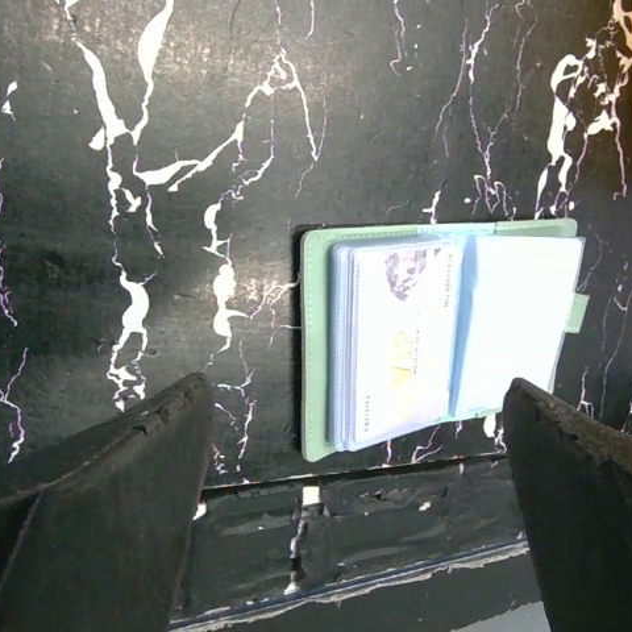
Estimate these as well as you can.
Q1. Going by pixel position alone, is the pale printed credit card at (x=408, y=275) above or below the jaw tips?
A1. above

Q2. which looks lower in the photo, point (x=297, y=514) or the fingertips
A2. point (x=297, y=514)

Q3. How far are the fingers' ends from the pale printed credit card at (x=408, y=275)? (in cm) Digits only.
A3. 10.6

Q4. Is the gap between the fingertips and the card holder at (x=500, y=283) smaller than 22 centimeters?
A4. yes

